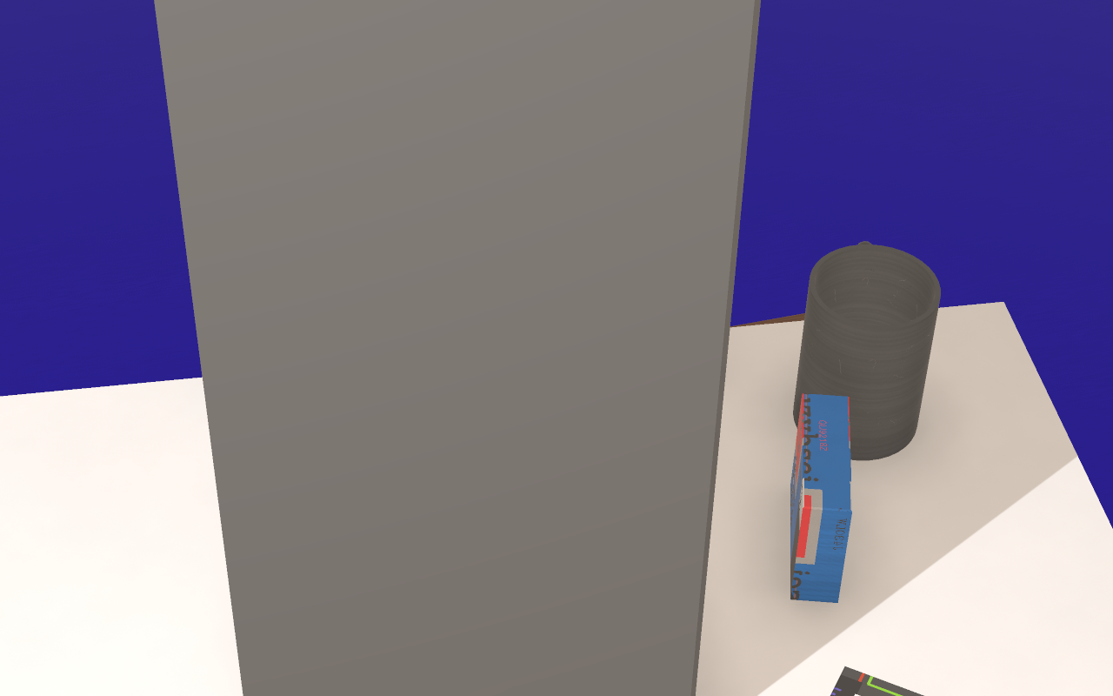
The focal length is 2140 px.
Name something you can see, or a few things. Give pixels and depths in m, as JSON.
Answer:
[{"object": "mug", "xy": [869, 351], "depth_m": 1.193}]

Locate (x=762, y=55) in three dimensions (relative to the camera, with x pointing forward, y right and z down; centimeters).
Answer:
(311.1, 29.8, -42.4)

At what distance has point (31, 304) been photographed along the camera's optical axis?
105.39 inches

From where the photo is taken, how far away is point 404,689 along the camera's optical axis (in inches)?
40.42

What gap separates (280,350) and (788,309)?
186.7 cm

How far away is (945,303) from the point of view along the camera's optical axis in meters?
2.71

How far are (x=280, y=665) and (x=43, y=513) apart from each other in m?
0.27

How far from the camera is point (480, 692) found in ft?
3.40

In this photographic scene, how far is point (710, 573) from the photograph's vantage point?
1182 millimetres

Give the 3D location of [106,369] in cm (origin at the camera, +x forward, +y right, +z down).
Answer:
(259.0, -54.3, 2.6)

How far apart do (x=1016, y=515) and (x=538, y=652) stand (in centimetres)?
33.7

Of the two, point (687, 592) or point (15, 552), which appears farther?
point (15, 552)

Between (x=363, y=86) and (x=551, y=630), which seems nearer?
(x=363, y=86)

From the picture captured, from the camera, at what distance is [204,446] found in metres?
1.25

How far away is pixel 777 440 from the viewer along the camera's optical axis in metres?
1.26

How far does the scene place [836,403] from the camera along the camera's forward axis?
117.9cm

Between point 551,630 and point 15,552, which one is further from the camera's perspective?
point 15,552

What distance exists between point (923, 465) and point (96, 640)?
0.48m
